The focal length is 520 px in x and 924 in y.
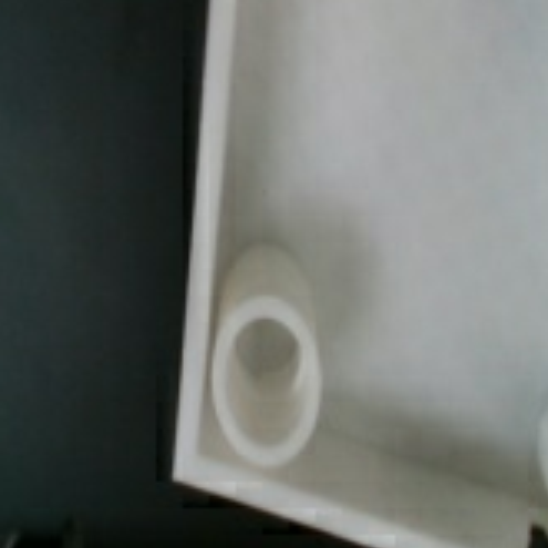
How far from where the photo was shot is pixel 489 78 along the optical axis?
162 millimetres

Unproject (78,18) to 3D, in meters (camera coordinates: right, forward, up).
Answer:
(-0.061, 0.164, 0.045)

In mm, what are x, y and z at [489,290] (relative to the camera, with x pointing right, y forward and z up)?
(72, 176, -3)

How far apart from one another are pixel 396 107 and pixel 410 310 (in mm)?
39

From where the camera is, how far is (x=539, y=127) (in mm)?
164

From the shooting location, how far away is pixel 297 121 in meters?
0.166

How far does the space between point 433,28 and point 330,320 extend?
0.061 meters

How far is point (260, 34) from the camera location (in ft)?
0.526

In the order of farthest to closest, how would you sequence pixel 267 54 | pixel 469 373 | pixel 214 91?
pixel 469 373
pixel 267 54
pixel 214 91

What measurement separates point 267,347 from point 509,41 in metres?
0.093

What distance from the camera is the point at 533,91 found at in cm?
16.2

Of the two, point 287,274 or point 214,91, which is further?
point 287,274

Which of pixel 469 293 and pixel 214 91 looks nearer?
pixel 214 91

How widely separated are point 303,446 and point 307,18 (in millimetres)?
79

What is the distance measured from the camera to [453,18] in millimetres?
158

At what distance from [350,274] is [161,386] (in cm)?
7.2

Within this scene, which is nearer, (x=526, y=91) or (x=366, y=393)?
(x=526, y=91)

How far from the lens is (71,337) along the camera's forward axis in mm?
187

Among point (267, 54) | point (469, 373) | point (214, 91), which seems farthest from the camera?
point (469, 373)

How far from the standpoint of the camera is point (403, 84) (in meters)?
0.163

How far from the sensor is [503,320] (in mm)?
178

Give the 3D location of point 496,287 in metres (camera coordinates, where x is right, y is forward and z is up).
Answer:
(0.074, 0.175, -0.003)
